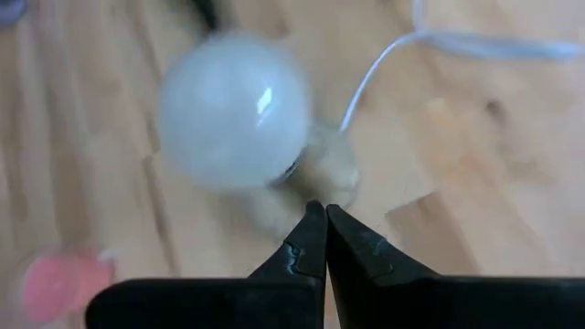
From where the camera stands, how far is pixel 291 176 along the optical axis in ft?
0.790

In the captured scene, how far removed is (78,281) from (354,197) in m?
0.213

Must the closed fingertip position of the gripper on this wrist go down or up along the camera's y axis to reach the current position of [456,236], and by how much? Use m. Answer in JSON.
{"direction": "down", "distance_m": 0.032}

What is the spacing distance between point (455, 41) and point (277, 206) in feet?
0.664

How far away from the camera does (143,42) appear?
29.5cm

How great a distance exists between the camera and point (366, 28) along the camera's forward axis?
262 millimetres

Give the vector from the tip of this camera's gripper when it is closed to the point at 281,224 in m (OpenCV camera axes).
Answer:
(-0.024, 0.027, 0.124)

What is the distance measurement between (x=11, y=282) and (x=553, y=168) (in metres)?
0.447

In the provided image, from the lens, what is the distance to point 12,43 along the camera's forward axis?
1.053 ft

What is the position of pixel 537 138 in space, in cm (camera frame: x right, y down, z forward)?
(17.9, -2.1, 22.0)

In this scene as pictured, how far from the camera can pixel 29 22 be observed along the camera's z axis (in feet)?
1.064

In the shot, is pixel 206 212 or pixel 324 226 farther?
pixel 206 212

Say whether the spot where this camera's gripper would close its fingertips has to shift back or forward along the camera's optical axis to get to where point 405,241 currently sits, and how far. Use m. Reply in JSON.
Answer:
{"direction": "forward", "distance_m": 0.108}

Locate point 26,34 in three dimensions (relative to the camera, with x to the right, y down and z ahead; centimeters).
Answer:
(-29.7, -14.4, 32.1)

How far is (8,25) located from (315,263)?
0.455 m

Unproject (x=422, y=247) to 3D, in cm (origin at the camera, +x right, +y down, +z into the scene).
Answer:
(9.0, 5.9, 21.4)

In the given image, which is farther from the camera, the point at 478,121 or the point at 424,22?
the point at 424,22

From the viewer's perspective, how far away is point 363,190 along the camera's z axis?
23.0cm

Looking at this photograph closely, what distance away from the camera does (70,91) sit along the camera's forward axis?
294mm

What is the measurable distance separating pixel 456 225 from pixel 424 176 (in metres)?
0.041

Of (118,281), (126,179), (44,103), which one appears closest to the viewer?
(118,281)

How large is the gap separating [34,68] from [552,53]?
0.484 m

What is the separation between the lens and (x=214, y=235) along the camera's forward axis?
0.784 feet

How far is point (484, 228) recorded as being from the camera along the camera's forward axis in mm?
211

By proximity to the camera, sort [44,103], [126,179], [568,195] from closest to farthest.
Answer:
[568,195]
[126,179]
[44,103]

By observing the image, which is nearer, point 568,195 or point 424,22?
point 568,195

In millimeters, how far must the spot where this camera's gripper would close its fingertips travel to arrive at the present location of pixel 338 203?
123
